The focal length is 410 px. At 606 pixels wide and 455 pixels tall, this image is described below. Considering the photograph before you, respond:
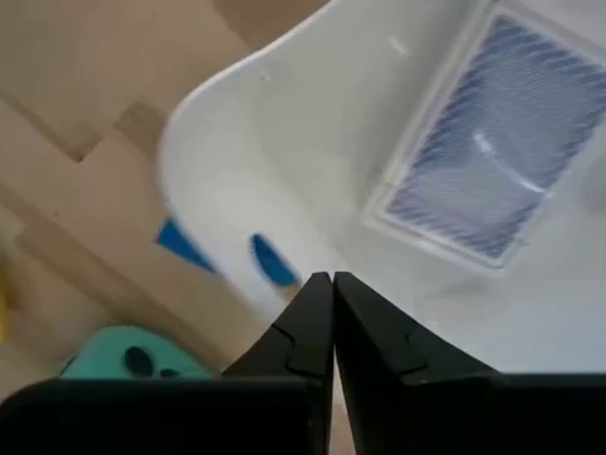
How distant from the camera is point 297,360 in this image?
63 millimetres

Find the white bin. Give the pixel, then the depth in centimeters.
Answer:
(314, 139), 16.8 centimeters

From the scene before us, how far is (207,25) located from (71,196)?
0.097 m

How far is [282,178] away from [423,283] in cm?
8.4

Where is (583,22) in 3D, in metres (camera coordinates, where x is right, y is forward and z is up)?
(0.101, 0.146, 0.074)

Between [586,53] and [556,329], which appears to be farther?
[556,329]

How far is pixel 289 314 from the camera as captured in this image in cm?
8.0

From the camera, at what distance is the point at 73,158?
176 millimetres

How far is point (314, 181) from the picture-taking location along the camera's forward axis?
175 millimetres

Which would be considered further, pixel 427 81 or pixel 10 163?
pixel 10 163

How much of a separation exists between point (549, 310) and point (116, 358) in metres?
0.223

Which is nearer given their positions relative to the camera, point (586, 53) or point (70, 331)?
point (586, 53)

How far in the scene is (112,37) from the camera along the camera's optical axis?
0.155 m

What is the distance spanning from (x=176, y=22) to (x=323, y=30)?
55 mm

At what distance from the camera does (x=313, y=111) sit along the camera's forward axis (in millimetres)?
163

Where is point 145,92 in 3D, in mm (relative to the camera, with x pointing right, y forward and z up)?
(-63, 164, 54)

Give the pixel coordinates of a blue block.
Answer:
[181, 242]

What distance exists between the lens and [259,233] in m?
0.175

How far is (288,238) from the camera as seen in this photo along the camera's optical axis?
18.0cm
